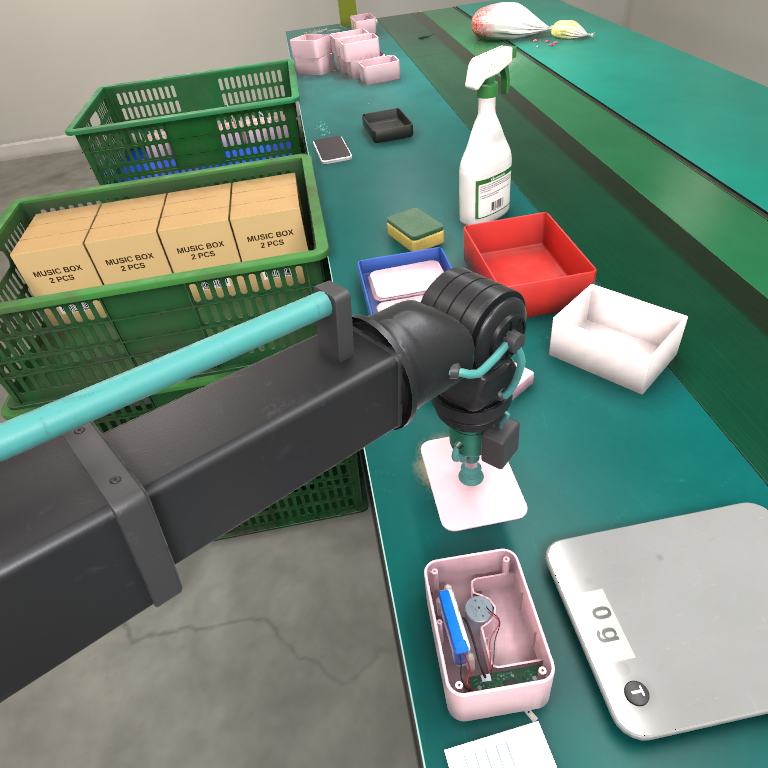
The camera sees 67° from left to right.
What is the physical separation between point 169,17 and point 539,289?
12.355ft

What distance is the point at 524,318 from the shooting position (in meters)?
0.44

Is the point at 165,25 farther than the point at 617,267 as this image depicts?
Yes

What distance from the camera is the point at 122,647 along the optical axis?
1313mm

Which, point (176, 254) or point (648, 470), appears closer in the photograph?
point (648, 470)

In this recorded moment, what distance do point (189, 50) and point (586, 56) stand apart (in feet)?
9.41

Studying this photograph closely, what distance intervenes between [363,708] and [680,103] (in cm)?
153.5

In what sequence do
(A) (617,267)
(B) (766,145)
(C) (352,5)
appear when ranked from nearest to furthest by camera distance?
(A) (617,267) < (B) (766,145) < (C) (352,5)

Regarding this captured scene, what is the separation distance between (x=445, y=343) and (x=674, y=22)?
4.14m

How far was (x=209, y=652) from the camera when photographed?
128.5cm

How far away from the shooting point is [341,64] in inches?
73.87

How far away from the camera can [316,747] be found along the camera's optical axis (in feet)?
3.70

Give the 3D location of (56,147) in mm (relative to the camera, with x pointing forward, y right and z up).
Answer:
(3894, -2183, 1576)

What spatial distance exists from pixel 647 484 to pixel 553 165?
827 mm

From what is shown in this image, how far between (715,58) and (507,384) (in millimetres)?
3703

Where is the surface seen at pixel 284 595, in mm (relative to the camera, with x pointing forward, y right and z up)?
(1369, -233, -495)

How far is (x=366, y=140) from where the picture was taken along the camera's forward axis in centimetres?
142.4

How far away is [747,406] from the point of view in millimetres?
671

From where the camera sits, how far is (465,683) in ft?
1.54

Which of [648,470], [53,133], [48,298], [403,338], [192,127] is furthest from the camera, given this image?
[53,133]

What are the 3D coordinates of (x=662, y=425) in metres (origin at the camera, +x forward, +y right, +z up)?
(0.662, 0.316, -0.047)

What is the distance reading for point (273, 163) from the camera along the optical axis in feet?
4.41

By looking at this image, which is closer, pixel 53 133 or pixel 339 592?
pixel 339 592
